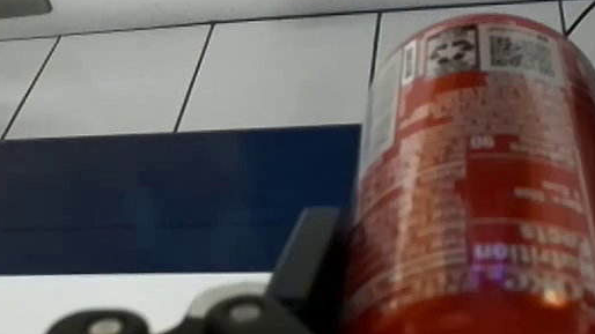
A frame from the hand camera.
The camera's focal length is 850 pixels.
Looking at the point at (x=456, y=54) and the point at (x=234, y=244), the camera sits closer to the point at (x=456, y=54).
The range from the camera to the point at (x=522, y=98) is 15.2 cm.
The point at (x=220, y=242) lies at roughly 29.3 cm from the camera.
From the lens, the point at (x=237, y=66) is about 95.7 cm away.
Depth comparison of the point at (x=342, y=75) and the point at (x=572, y=311): the farther is the point at (x=342, y=75).
The actual distance between the point at (x=234, y=244) and the point at (x=456, y=54) is close to 14.3 cm.
